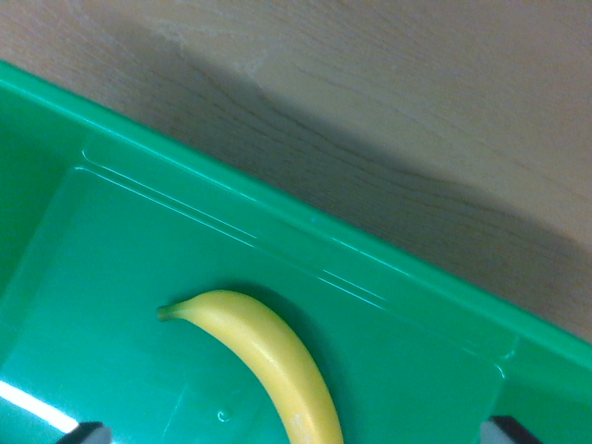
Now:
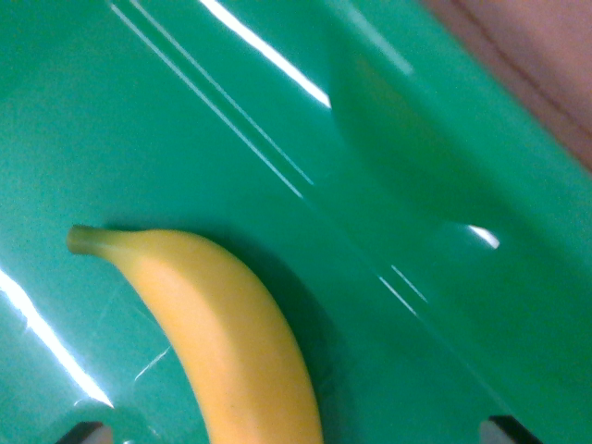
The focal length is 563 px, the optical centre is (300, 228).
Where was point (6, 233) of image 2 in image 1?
[120, 326]
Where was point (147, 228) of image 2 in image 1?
[193, 296]
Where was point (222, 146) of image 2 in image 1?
[216, 240]
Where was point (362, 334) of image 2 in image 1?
[321, 308]
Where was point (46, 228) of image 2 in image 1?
[140, 315]
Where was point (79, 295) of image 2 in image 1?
[170, 343]
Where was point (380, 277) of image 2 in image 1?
[319, 276]
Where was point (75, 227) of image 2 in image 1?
[158, 308]
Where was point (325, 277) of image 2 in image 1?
[292, 287]
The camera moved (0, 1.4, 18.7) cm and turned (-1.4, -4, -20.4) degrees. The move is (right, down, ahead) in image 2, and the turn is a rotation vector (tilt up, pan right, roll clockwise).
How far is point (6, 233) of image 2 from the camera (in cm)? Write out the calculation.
Match in image 1: (120, 326)
Lens distortion: small
Without the rotation = (120, 326) rotated by (1.4, 4, 20.4) degrees = (142, 250)
Disparity in x = 142 − 6 = 136 px
Pixels from centre = 142 − 300 = -158 px
Depth = (focal length × move right − pixels from centre × move ahead) / disparity = (563 × 0 − (-158) × 18.7) / 136 = (0 − (-2954.6)) / 136 = 2954.6 / 136 = 21.7 cm
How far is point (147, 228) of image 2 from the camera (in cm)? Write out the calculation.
Match in image 1: (193, 296)
Lens distortion: small
Without the rotation = (193, 296) rotated by (1.4, 4, 20.4) degrees = (218, 248)
Disparity in x = 218 − 147 = 71 px
Pixels from centre = 218 − 300 = -82 px
Depth = (focal length × move right − pixels from centre × move ahead) / disparity = (563 × 0 − (-82) × 18.7) / 71 = (0 − (-1533.4)) / 71 = 1533.4 / 71 = 21.6 cm
